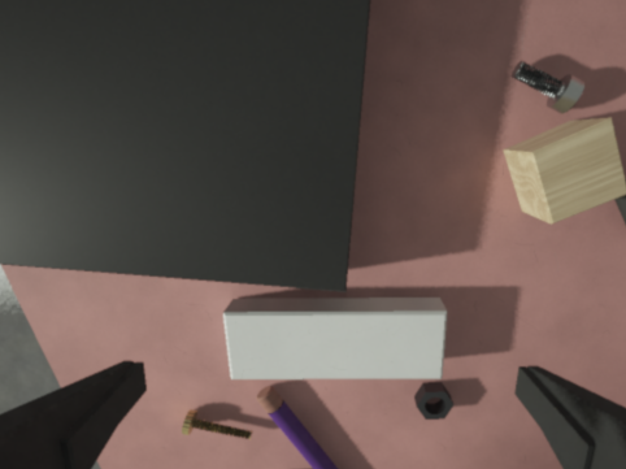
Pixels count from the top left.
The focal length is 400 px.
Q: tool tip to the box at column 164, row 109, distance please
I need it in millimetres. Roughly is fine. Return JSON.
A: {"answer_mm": 135}
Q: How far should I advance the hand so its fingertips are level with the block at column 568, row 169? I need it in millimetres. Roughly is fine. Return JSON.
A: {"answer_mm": 85}
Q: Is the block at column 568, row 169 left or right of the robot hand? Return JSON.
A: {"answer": "right"}
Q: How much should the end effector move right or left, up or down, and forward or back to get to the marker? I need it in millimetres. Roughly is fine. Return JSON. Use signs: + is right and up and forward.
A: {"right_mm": -20, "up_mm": -116, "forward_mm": 121}
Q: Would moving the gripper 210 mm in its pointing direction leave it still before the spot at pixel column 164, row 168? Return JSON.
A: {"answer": false}
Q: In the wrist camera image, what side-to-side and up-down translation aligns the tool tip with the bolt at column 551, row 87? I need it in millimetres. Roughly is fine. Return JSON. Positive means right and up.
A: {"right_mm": 98, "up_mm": 82}
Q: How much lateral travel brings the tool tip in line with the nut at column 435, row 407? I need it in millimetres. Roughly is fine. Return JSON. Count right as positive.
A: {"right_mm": 60}
